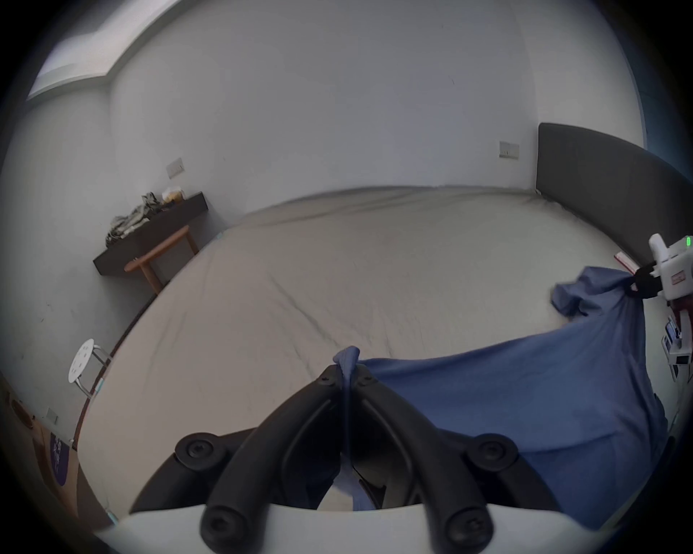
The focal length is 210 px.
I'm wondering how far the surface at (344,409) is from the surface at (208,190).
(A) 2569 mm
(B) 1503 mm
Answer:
(B)
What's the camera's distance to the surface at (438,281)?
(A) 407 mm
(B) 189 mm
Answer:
(A)
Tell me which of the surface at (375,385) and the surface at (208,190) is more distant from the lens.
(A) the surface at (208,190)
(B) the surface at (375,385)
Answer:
(A)
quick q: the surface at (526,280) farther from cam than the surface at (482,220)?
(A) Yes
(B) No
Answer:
(B)
